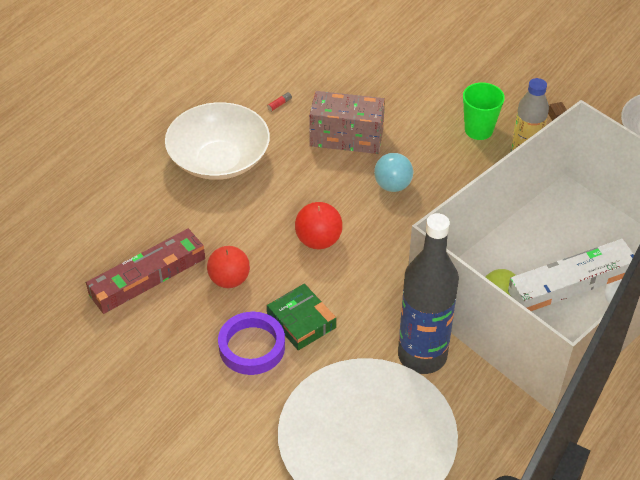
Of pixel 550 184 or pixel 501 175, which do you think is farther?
pixel 550 184

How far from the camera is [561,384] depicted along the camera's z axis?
1.607 metres

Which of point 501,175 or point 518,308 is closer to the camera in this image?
point 518,308

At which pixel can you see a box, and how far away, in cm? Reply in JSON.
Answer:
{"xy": [145, 270], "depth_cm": 179.7}

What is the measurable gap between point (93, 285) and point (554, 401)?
0.724 meters

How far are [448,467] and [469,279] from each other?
26.8 centimetres

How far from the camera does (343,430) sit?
1642 millimetres

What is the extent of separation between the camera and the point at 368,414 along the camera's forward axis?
1.660 meters

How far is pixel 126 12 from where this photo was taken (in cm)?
227.9

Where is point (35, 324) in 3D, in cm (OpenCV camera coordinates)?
(-44.3, 13.2, 177.2)

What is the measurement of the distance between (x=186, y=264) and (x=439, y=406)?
1.555ft

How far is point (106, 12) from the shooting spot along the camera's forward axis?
7.479 ft

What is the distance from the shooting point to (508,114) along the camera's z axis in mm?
2084

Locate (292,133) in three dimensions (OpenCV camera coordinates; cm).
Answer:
(-5.0, -19.2, 205.1)

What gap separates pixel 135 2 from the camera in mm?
2301

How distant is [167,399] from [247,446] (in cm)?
14.5

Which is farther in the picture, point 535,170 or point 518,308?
point 535,170

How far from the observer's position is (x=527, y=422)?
1.656 m
